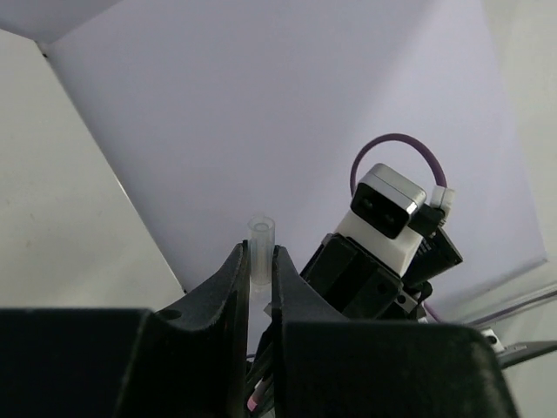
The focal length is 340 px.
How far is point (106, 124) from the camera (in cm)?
77.7
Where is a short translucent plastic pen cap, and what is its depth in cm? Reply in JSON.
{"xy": [262, 225], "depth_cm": 13.7}
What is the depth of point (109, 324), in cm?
3.3
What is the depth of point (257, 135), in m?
0.78
